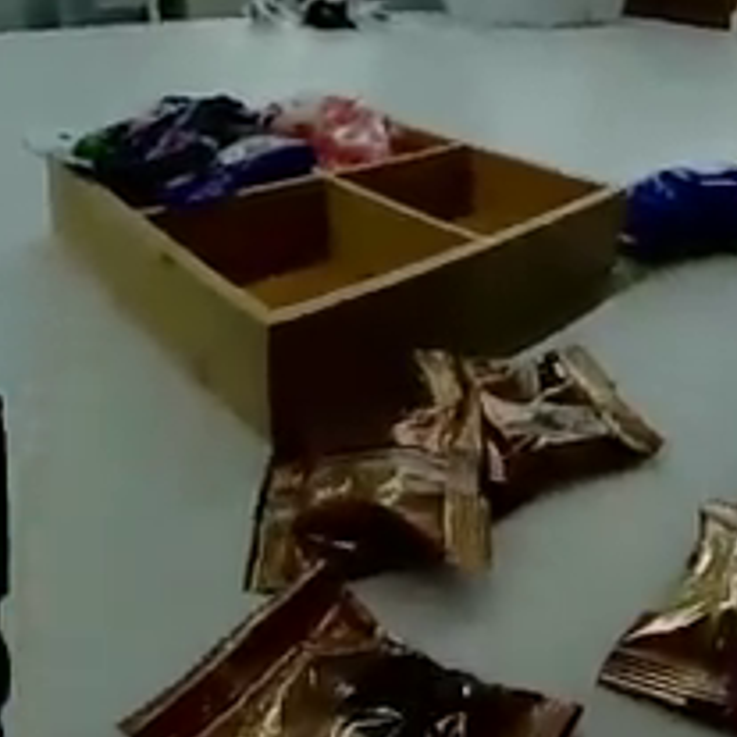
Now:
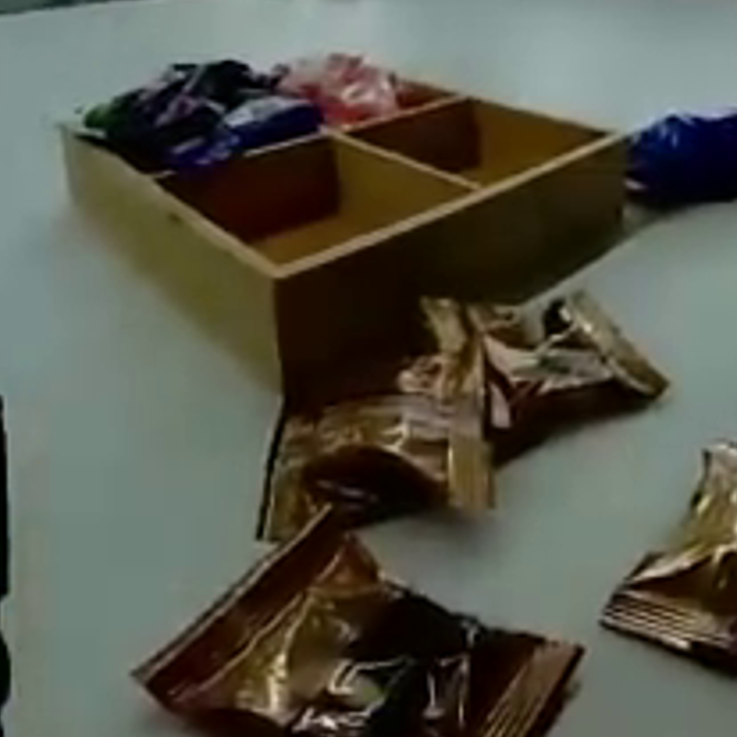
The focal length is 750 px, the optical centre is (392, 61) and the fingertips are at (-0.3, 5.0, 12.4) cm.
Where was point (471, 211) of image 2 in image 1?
[467, 262]
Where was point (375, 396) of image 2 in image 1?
[370, 449]
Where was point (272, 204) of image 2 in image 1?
[264, 246]
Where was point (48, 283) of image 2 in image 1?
[30, 312]
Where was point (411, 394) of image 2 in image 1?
[406, 447]
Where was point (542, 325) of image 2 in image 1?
[537, 379]
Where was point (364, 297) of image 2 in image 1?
[357, 346]
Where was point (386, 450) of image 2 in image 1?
[380, 504]
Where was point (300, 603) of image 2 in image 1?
[294, 658]
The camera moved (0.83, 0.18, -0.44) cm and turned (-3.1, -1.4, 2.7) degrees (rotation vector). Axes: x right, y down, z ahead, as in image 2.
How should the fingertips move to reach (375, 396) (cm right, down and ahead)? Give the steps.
Same point in image 1: (370, 449)
Lens distortion: significant, but it mostly cancels in the depth
With the camera's turn undone = (370, 449) rotated by (3.1, 1.4, -2.7) degrees = (406, 399)
Parallax in x = 406 - 375 = 31 px
Pixels from centre = 406 - 392 = 14 px
Depth = (focal length × move right - pixels from centre × move ahead) / parallax = (750 × 0.83 - 14 × (-0.44)) / 31 = (622.5 - (-6.16)) / 31 = 628.66 / 31 = 20.3 cm
Right of the camera ≈ -0.5 cm
Down from the camera ≈ 9.8 cm
From the fingertips = (right, down, depth) - fingertips = (-0.5, 9.8, 20.3) - (-0.3, 5.0, 12.4) = (-0.2, 4.8, 7.9) cm
If I closed now, would that point be between the fingertips? no
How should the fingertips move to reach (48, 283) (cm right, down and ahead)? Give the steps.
Same point in image 1: (30, 312)
Lens distortion: too large to triangulate
Depth ≈ 29.3 cm
Right of the camera ≈ -15.1 cm
Down from the camera ≈ 9.7 cm
From the fingertips = (right, down, depth) - fingertips = (-15.1, 9.7, 29.3) - (-0.3, 5.0, 12.4) = (-14.8, 4.7, 16.9) cm
If I closed now, would that point be between the fingertips? no
